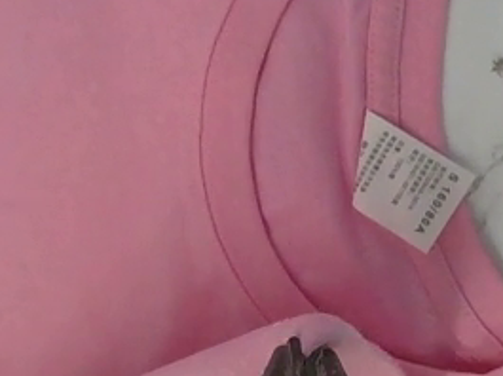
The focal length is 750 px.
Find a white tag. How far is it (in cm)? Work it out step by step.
Location: (409, 188)
Edges: (359, 157), (451, 215)
Size in the image = √((451 − 359)² + (215 − 157)²) = 109 px
True size ≈ 3.7 cm
Distance = focal length × true size / size in the image = 750 × 3.7 / 109 = 25.5 cm
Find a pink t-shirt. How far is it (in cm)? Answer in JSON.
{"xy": [50, 61], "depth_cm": 28.0}
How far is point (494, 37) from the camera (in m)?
0.236
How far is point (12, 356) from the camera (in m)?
0.312
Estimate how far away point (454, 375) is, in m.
0.256
